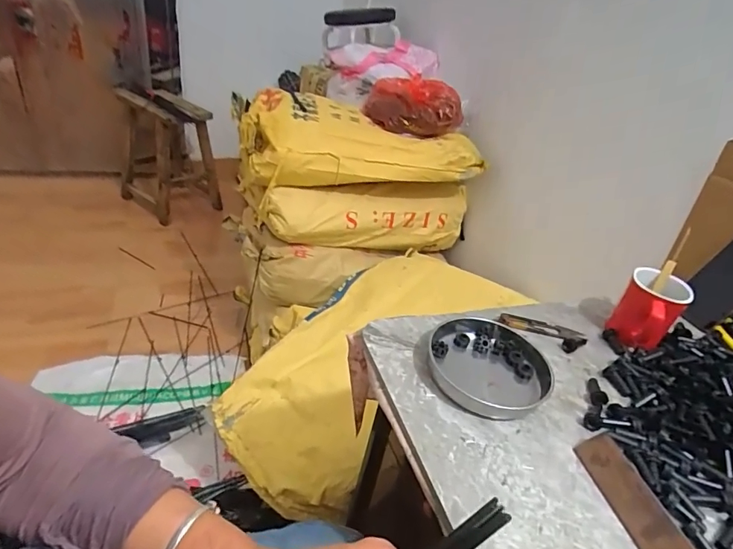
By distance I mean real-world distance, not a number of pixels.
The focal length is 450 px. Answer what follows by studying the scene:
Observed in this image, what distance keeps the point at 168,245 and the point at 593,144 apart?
1.966m

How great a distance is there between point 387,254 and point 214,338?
778 mm

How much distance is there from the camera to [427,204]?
4.489 ft

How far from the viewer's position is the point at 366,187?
126.8 cm

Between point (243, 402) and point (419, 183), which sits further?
point (419, 183)

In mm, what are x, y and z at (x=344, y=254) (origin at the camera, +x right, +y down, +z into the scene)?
(-64, -60, 1298)

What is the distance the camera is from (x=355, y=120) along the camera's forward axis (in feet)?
4.252

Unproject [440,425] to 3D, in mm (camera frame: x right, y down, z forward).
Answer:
(76, 155, 459)

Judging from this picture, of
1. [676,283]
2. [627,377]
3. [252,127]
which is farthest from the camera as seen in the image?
[252,127]

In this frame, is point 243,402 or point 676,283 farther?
point 243,402

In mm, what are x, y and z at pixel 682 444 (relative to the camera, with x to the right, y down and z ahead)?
(334, 180, 472)

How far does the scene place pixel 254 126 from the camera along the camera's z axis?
1180 mm

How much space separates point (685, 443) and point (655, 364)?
12.7 centimetres

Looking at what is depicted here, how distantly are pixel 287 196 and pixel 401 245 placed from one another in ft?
1.264

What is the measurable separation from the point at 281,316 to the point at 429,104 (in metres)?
0.766

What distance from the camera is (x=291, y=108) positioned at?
1.266 meters

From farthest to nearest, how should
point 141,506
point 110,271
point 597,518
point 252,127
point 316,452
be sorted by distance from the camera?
point 110,271
point 252,127
point 316,452
point 597,518
point 141,506

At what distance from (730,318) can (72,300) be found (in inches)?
80.98

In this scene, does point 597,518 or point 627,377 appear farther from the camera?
point 627,377

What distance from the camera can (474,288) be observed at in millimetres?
1151

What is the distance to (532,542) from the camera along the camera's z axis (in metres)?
0.372

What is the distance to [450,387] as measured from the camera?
0.492m

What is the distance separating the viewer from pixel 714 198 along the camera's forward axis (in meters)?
0.750
